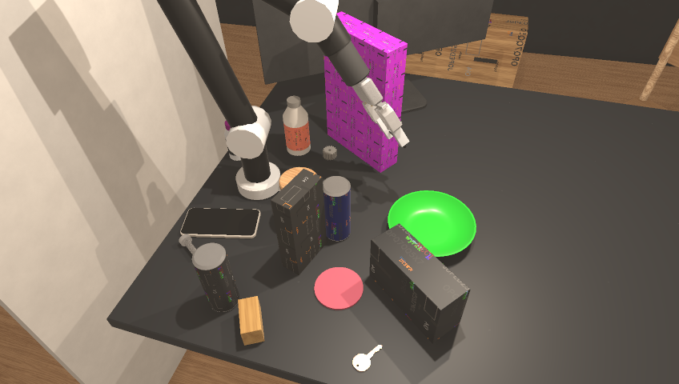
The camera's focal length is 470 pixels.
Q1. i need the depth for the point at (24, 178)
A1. Roughly 88.0 centimeters from the viewpoint.

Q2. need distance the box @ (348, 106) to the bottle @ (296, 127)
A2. ~12.6 centimeters

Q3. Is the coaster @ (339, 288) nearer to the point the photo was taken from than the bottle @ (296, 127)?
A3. yes

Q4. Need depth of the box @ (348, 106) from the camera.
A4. The box @ (348, 106) sits about 102.3 centimeters away.

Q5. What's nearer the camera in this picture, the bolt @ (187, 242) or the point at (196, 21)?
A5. The point at (196, 21) is closer to the camera.

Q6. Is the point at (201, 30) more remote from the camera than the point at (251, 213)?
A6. no

